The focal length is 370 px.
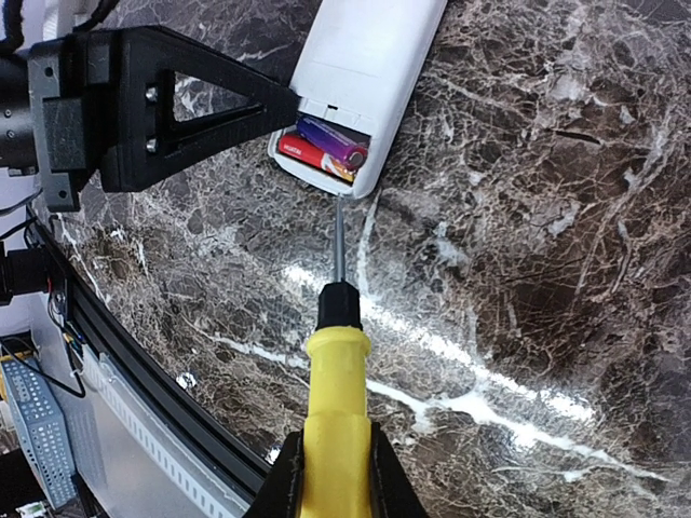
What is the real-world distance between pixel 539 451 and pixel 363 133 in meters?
0.152

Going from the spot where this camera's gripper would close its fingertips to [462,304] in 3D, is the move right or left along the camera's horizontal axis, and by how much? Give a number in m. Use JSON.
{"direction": "right", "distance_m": 0.050}

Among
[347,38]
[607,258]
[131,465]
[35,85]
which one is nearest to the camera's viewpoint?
[35,85]

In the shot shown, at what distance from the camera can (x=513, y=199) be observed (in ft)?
0.413

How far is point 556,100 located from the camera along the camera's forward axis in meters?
0.112

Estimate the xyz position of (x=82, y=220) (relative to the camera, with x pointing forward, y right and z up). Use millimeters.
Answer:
(336, -274, 42)

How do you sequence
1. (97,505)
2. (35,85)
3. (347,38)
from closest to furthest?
(35,85), (347,38), (97,505)

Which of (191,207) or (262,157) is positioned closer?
(262,157)

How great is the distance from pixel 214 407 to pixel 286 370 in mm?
83

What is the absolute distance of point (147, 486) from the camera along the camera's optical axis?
32.8 centimetres

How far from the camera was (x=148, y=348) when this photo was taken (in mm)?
275

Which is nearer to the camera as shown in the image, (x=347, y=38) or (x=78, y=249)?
(x=347, y=38)

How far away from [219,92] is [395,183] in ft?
0.421

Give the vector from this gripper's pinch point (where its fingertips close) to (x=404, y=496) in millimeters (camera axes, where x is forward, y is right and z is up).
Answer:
(-31, 13, 4)

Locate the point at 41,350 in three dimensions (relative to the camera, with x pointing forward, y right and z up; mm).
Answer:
(530, -554, -171)

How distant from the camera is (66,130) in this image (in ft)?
0.312

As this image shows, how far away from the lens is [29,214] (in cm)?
49.9

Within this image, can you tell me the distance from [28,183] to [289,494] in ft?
2.391

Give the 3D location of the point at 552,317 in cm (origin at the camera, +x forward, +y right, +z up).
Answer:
(12.2, 8.2, -2.2)

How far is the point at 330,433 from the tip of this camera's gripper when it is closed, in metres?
0.018

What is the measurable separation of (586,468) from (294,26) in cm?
25.4

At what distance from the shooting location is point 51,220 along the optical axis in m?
0.411

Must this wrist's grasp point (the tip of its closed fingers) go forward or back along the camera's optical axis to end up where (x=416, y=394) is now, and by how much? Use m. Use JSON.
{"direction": "forward", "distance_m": 0.061}

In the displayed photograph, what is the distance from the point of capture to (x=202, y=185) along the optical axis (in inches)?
8.47

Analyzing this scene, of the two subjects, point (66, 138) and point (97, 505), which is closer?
point (66, 138)

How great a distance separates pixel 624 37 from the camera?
3.61 inches

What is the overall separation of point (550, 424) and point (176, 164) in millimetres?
190
